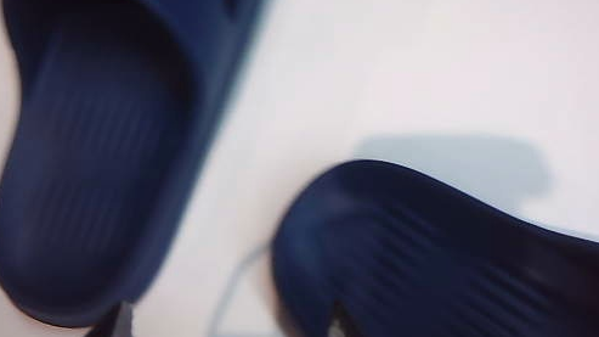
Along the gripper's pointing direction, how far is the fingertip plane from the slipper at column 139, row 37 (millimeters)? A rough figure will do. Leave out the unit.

216

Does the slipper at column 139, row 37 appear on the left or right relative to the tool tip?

left

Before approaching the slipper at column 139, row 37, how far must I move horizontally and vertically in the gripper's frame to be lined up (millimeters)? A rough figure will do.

left by 76; down by 50

